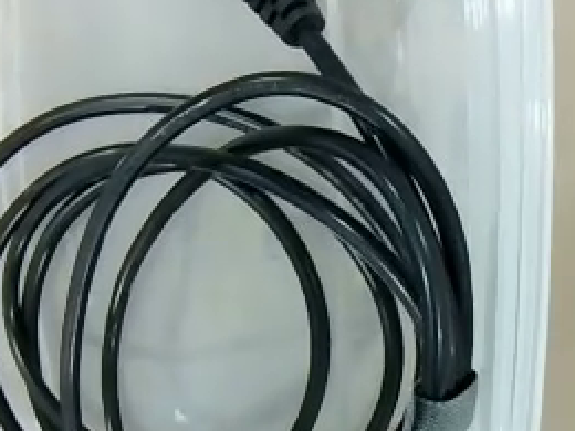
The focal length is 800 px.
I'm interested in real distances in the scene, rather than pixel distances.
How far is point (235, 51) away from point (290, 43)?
0.052 metres

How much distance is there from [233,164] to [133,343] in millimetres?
93

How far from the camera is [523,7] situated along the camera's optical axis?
148 mm

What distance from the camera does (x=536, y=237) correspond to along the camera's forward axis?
0.159m

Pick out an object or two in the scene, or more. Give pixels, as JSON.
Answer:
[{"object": "clear plastic bin", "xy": [514, 78]}]

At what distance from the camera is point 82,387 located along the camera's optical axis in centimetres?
28.8

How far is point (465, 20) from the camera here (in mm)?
254

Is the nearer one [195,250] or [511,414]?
[511,414]

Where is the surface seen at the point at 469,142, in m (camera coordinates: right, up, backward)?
(0.060, 0.025, -0.260)

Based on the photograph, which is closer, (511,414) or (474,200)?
(511,414)

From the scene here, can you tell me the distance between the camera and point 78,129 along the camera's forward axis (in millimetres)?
266

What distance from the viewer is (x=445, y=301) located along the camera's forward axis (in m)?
0.177

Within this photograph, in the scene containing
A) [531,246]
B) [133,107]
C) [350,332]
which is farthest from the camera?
[350,332]

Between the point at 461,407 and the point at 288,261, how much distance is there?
4.38 inches

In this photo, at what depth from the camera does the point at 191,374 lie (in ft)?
0.927

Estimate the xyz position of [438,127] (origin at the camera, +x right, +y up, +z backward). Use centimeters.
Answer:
(5.0, 3.0, -26.2)

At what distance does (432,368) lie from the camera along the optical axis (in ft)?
0.570

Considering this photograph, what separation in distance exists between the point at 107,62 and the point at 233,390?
0.401ft
